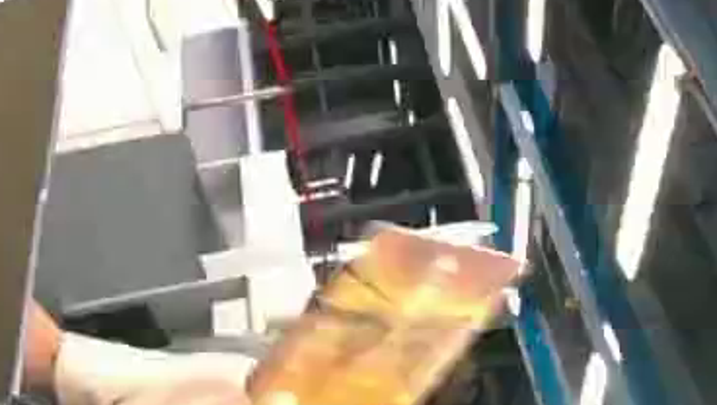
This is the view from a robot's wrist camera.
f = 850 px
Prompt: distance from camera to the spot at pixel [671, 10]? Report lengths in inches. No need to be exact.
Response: 137 inches

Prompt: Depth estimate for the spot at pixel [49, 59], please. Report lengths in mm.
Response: 551 millimeters

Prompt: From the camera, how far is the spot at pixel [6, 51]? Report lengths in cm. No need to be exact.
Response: 58 centimeters

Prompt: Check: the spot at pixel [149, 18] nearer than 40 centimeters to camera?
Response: Nope

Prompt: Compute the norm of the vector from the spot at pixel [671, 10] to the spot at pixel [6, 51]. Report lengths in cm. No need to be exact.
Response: 335 centimeters

